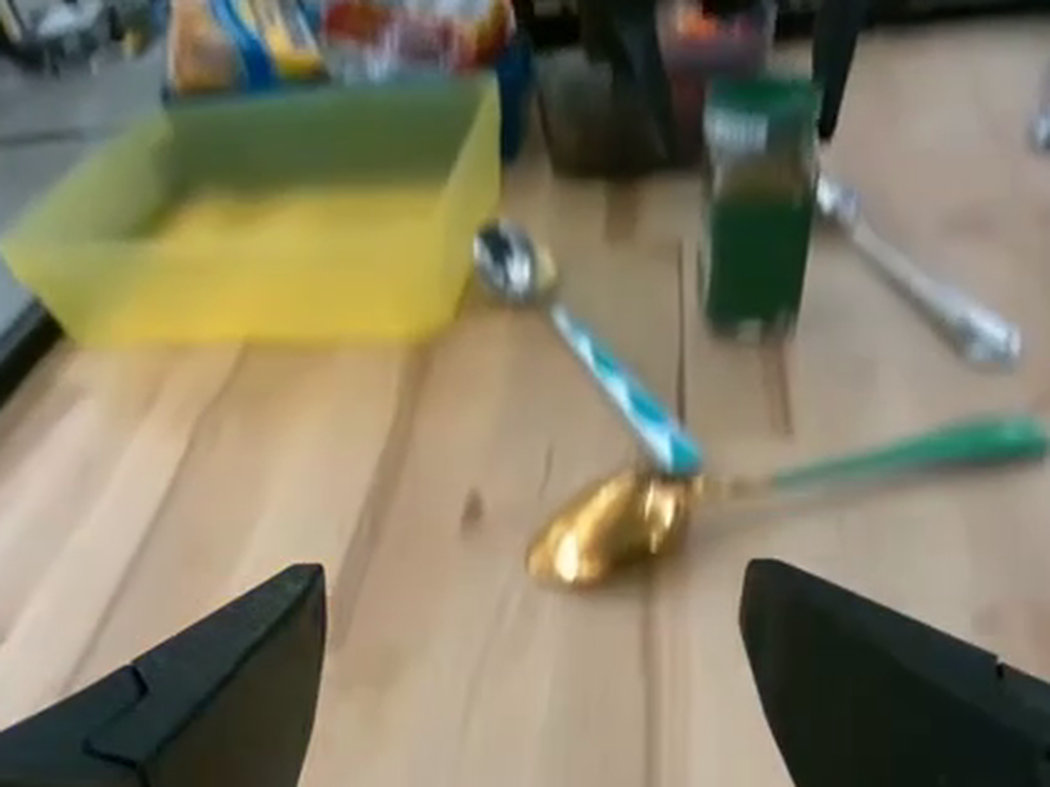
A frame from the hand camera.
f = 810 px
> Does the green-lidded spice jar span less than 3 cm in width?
no
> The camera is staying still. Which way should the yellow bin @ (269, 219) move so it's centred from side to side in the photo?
right
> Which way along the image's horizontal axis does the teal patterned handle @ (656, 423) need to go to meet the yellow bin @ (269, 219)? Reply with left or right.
left
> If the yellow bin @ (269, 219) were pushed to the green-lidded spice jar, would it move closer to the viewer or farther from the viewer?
closer
